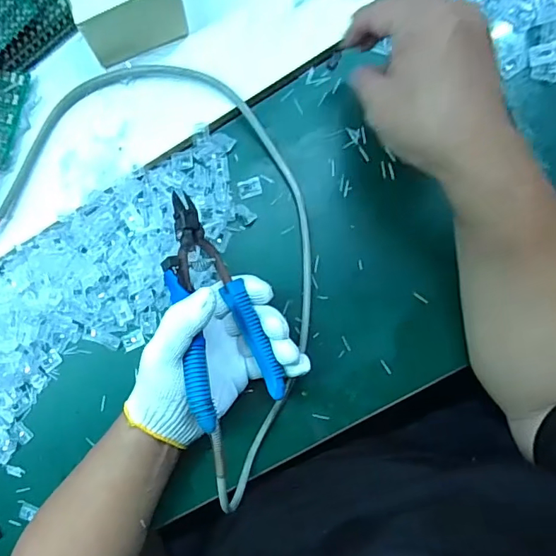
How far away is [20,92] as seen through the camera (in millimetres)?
440

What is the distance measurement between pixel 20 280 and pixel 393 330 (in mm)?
347

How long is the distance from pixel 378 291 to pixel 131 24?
12.13 inches

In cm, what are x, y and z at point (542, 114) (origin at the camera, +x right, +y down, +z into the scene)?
(21.4, -12.8, 47.2)

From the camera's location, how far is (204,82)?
0.452 m

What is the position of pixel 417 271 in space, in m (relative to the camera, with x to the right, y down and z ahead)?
(0.118, 0.000, 0.450)

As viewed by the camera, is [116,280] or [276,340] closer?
[276,340]

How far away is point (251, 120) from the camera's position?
45.4cm

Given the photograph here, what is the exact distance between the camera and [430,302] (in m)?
0.445

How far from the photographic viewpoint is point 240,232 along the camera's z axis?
1.469 ft

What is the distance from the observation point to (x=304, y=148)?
463 millimetres

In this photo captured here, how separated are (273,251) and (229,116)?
0.408ft

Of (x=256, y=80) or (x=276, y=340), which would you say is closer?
(x=276, y=340)

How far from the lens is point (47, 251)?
1.388 feet

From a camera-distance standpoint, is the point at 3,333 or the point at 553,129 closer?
the point at 3,333

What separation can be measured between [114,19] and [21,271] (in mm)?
225

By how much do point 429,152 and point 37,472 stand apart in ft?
1.412

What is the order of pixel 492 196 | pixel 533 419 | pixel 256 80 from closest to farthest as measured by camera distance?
pixel 492 196 < pixel 533 419 < pixel 256 80

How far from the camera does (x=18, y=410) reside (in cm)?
40.6

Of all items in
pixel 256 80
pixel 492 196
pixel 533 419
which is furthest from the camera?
pixel 256 80

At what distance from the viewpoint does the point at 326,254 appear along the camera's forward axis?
44.8 cm

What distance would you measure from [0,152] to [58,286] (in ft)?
0.451

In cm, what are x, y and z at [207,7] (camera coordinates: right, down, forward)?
(-6.8, -23.3, 46.5)
